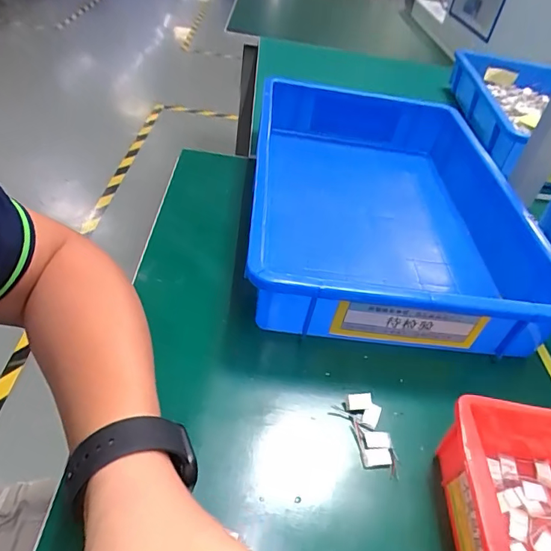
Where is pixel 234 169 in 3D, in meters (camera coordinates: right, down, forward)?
(-0.050, -0.129, 0.555)

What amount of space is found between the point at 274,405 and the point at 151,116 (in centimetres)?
145.3

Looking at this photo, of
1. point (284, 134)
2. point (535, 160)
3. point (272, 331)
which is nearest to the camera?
point (272, 331)

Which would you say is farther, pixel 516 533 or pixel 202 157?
pixel 202 157

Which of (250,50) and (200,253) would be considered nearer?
(200,253)

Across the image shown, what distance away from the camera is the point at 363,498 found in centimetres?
31.2

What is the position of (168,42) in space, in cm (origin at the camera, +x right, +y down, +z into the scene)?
(-43.7, -94.9, 184.5)

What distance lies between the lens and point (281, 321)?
14.93 inches

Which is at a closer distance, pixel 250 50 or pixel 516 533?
pixel 516 533

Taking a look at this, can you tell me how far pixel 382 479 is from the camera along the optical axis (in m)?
0.321

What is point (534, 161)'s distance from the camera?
547 millimetres

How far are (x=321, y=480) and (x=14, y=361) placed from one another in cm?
100.2

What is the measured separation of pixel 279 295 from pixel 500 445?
0.198 meters

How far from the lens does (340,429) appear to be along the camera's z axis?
1.122ft

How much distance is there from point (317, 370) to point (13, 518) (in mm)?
325

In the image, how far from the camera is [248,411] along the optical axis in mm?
342

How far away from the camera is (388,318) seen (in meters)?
0.376

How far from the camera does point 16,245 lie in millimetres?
289

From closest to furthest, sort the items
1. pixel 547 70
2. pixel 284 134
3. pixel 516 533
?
1. pixel 516 533
2. pixel 284 134
3. pixel 547 70

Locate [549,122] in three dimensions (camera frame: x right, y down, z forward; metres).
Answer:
(0.307, -0.171, 0.507)

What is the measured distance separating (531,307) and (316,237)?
0.914 feet

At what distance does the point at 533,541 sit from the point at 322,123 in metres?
0.523

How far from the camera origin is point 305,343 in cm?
39.6
